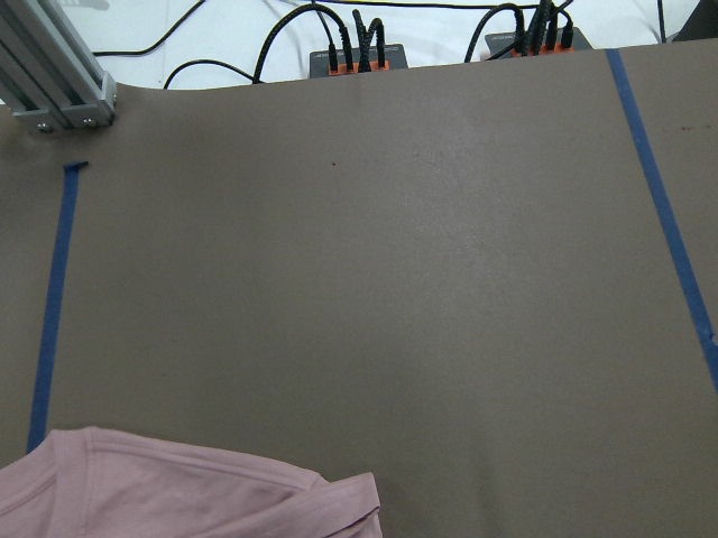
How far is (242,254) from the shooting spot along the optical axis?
13.37 inches

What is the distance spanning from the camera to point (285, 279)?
33.2 centimetres

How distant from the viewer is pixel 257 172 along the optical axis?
0.364 m

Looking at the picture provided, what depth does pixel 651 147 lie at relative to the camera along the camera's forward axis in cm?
35.9

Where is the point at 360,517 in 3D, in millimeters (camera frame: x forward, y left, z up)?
(276, 0, -133)

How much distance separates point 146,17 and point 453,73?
37.9 centimetres

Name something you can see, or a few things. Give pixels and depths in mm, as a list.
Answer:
- aluminium post (55,79): 336 mm

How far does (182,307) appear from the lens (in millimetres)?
328

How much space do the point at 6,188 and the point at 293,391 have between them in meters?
0.256

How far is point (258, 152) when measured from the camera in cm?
37.0

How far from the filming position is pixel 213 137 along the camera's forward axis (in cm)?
37.7

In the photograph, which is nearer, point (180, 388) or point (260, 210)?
point (180, 388)

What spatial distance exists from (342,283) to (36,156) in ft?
0.810

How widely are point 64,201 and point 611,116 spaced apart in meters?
0.391

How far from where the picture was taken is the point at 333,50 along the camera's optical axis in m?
0.475

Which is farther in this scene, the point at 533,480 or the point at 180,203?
the point at 180,203

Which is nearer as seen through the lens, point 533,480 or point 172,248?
point 533,480

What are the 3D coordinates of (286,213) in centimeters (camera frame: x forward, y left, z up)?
(35.0, 5.0, 3.6)
